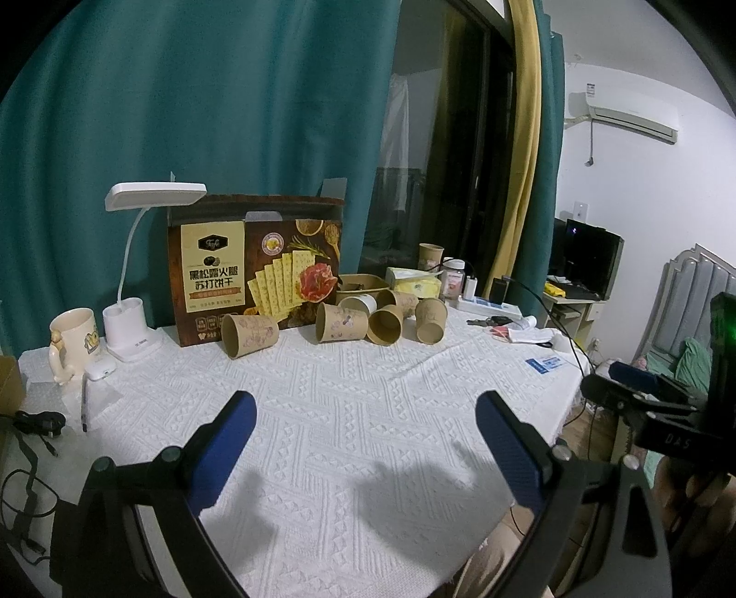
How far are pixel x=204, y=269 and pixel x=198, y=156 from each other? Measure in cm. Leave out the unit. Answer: 23
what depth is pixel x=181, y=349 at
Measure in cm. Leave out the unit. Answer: 43
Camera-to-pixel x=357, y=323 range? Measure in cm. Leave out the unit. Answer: 53
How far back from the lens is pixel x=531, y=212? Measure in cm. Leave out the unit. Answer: 105
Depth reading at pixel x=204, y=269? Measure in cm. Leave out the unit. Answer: 42
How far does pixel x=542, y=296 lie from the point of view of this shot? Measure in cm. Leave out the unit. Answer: 115
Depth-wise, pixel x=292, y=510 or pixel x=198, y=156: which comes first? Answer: pixel x=292, y=510
